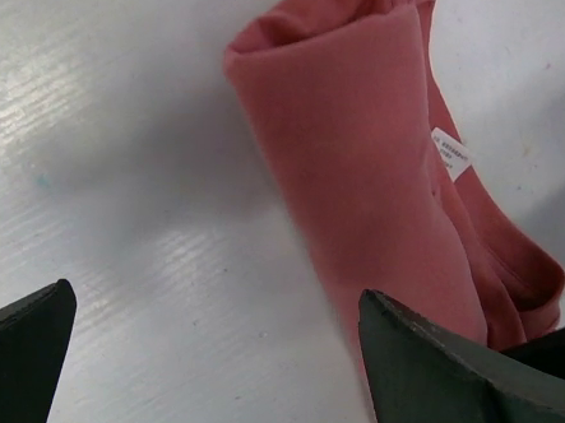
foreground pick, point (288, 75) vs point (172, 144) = point (288, 75)
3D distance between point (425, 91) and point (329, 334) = 126 millimeters
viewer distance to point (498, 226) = 266 millimeters
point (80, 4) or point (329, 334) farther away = point (329, 334)
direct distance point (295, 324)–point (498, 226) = 116 millimeters
